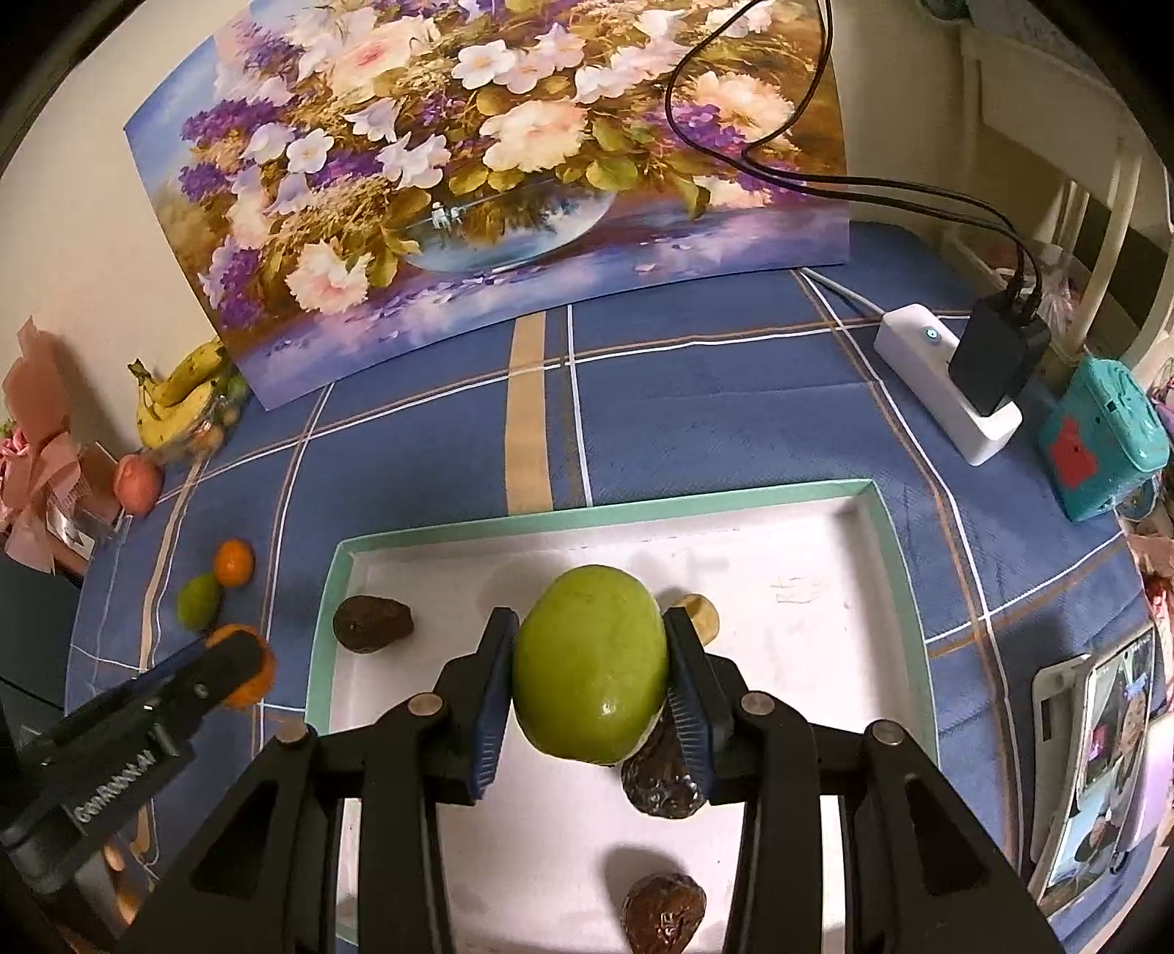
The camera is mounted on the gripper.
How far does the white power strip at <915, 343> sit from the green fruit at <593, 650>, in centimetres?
28.2 cm

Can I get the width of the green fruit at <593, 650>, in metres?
0.035 m

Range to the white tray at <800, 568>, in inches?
7.9 in

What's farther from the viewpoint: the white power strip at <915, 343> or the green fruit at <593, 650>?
the white power strip

